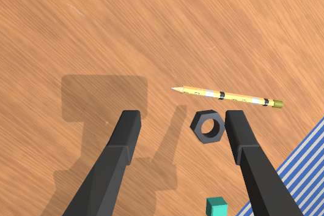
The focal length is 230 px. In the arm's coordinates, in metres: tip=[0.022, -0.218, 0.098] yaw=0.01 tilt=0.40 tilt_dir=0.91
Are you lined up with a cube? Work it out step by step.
Cube: at (216, 209)
Going straight down, the gripper lands at: (152, 91)
Gap right in the image ≈ 0.065 m
Gap up in the image ≈ -0.132 m
Image right, in the arm's axes = (cos(yaw), sin(yaw)) = (cos(0.01), sin(0.01)) = (1.000, 0.010)
Image up, in the arm's axes = (-sin(yaw), cos(yaw)) = (-0.010, 1.000)
Move = gap right * image right + gap up * image up = 0.065 * (1.000, 0.010) + (-0.132) * (-0.010, 1.000) = (0.066, -0.131) m
Target = tip + move = (0.022, -0.218) + (0.066, -0.131) = (0.088, -0.349) m
Length of the move = sqrt(0.066^2 + (-0.131)^2) = 0.147 m
Lined up (within 0.02 m)? 0.147 >= 0.02, so no
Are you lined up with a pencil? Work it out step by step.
Pencil: at (229, 96)
Going straight down, the gripper lands at: (152, 91)
Gap right in the image ≈ 0.082 m
Gap up in the image ≈ -0.008 m
Image right, in the arm's axes = (cos(yaw), sin(yaw)) = (cos(0.01), sin(0.01)) = (1.000, 0.010)
Image up, in the arm's axes = (-sin(yaw), cos(yaw)) = (-0.010, 1.000)
Move = gap right * image right + gap up * image up = 0.082 * (1.000, 0.010) + (-0.008) * (-0.010, 1.000) = (0.082, -0.007) m
Target = tip + move = (0.022, -0.218) + (0.082, -0.007) = (0.104, -0.225) m
Length of the move = sqrt(0.082^2 + (-0.007)^2) = 0.082 m
Lined up (within 0.02 m)? 0.082 >= 0.02, so no
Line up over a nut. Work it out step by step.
Nut: at (214, 131)
Going straight down, the gripper lands at: (152, 91)
Gap right in the image ≈ 0.066 m
Gap up in the image ≈ -0.046 m
Image right, in the arm's axes = (cos(yaw), sin(yaw)) = (cos(0.01), sin(0.01)) = (1.000, 0.010)
Image up, in the arm's axes = (-sin(yaw), cos(yaw)) = (-0.010, 1.000)
Move = gap right * image right + gap up * image up = 0.066 * (1.000, 0.010) + (-0.046) * (-0.010, 1.000) = (0.066, -0.045) m
Target = tip + move = (0.022, -0.218) + (0.066, -0.045) = (0.088, -0.263) m
Length of the move = sqrt(0.066^2 + (-0.045)^2) = 0.080 m
Lined up before the move (within 0.02 m)? 0.080 >= 0.02, so no
